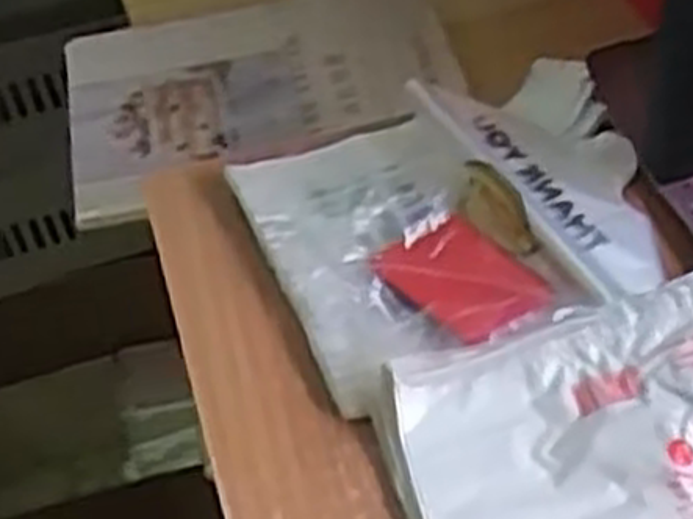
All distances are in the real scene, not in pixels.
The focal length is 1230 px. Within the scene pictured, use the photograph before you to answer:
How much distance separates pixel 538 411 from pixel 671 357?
0.234 feet

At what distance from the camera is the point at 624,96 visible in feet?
2.46

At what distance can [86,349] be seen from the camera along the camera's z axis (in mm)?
1347

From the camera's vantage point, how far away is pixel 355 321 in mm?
633

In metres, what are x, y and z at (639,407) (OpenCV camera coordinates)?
(0.139, 0.070, 0.578)

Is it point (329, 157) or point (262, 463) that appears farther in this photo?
point (329, 157)

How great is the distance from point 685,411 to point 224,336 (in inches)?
9.89

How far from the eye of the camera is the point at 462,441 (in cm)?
58.8

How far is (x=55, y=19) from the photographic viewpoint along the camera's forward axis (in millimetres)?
1332

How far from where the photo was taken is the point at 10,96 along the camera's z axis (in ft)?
4.60

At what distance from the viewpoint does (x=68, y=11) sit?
1.33m

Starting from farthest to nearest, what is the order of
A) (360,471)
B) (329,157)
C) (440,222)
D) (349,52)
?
1. (349,52)
2. (329,157)
3. (440,222)
4. (360,471)

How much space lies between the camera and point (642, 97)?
2.452 feet

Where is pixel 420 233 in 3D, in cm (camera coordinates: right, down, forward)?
(4.0, -1.4, 66.3)

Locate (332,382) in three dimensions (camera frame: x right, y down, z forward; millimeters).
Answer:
(-7, 62, 625)

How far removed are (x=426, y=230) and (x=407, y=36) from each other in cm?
27.3

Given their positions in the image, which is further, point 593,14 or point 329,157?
point 593,14

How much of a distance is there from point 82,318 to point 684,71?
0.79 m

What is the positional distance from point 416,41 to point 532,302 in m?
0.33

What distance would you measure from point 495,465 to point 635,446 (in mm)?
67

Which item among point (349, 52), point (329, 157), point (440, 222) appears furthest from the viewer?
point (349, 52)

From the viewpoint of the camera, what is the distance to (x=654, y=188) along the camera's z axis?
0.70 metres

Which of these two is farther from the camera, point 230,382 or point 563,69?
point 563,69
